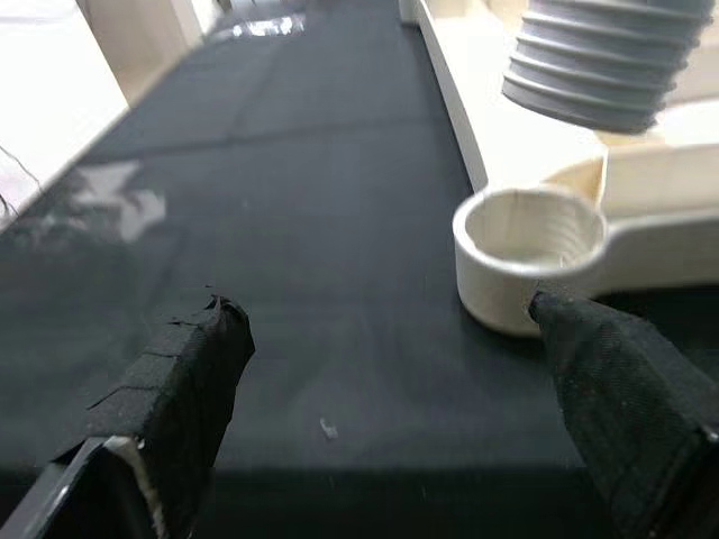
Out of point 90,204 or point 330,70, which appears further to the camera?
point 330,70

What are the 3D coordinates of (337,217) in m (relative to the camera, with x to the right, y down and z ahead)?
(-0.015, -0.033, 0.275)

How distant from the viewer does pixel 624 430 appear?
72 millimetres

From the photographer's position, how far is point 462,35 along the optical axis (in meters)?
0.480

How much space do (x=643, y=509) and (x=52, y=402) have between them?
0.225 meters

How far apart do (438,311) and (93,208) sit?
10.73 inches

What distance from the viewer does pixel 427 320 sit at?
20.2 centimetres

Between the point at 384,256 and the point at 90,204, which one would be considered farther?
the point at 90,204

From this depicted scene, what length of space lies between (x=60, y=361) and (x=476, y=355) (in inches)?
7.69

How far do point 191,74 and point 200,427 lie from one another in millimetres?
574

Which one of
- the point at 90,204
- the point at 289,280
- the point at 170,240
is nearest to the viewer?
the point at 289,280

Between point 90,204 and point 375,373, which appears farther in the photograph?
point 90,204

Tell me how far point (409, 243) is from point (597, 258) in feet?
0.328

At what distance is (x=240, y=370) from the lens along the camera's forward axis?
9.8cm

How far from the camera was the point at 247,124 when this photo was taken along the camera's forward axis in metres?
0.409

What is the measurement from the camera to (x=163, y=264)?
10.49 inches

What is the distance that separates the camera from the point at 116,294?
25.2 cm

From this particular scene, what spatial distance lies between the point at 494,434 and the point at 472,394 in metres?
0.016

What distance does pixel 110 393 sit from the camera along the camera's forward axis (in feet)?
0.215

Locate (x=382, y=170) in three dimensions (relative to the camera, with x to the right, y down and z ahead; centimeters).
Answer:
(1.4, -6.9, 31.0)

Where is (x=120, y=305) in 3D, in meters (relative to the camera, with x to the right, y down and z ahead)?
(-0.129, 0.018, 0.243)

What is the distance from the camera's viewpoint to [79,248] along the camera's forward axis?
29.3cm

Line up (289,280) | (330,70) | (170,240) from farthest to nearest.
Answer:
1. (330,70)
2. (170,240)
3. (289,280)
